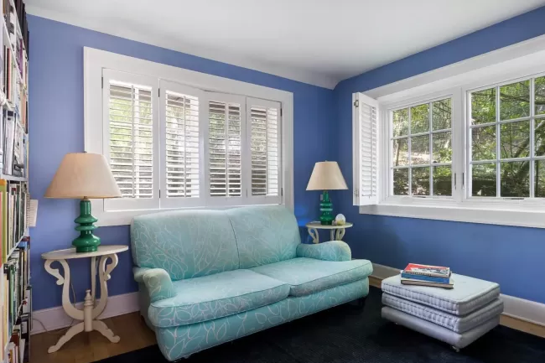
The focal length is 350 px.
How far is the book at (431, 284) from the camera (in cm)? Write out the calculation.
Edges: (400, 282), (453, 284)
Physical size ≈ 37.7 cm
Apparent size = √((453 - 400)² + (284 - 282)²) = 53 px
Distance = focal length · physical size / apparent size = 350 · 37.7 / 53 = 249.0 cm
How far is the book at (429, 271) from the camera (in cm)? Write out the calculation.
Edges: (405, 268), (451, 273)
Physical size ≈ 34.1 cm
Apparent size = √((451 - 405)² + (273 - 268)²) = 46 px
Distance = focal length · physical size / apparent size = 350 · 34.1 / 46 = 259.5 cm
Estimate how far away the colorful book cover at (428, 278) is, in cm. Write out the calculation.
Edges: (400, 276), (450, 280)
Physical size ≈ 35.8 cm
Apparent size = √((450 - 400)² + (280 - 276)²) = 50 px
Distance = focal length · physical size / apparent size = 350 · 35.8 / 50 = 250.6 cm
